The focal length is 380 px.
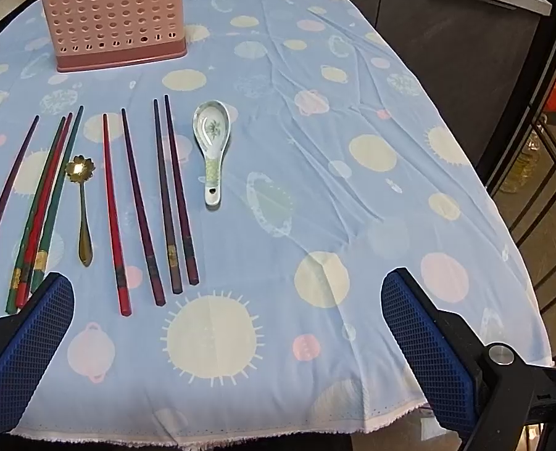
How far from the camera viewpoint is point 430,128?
0.416m

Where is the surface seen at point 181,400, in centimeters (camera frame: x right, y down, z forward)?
(-5.8, 11.5, 22.4)

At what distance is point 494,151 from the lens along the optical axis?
3.869ft

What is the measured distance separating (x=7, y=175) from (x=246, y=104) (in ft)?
0.878

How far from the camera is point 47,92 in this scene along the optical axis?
15.44 inches

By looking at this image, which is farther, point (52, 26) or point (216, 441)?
point (52, 26)

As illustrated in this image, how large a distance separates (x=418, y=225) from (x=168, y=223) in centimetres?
21.4

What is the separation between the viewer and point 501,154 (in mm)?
1175

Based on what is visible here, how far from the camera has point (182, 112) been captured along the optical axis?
0.388 m

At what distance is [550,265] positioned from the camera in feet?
3.913

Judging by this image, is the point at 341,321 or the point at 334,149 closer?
the point at 341,321

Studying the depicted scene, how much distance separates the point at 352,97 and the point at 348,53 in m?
0.114

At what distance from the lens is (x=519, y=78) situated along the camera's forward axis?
0.947 meters

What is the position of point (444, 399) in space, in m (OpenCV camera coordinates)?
(0.041, 0.043, 0.080)

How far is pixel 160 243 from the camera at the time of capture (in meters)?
0.291

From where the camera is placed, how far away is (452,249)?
0.314 meters

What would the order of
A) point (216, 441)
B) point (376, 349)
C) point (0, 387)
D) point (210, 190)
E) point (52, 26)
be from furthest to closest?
point (52, 26) → point (210, 190) → point (376, 349) → point (216, 441) → point (0, 387)

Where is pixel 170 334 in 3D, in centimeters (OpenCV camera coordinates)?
(-7.0, 7.6, 24.6)

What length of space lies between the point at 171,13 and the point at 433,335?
18.49 inches

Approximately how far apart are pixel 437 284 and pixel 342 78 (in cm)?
29.1

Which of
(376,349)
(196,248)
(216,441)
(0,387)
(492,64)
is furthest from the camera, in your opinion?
(492,64)

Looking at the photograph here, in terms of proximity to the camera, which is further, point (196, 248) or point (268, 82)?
point (268, 82)

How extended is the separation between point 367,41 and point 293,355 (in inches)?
19.02
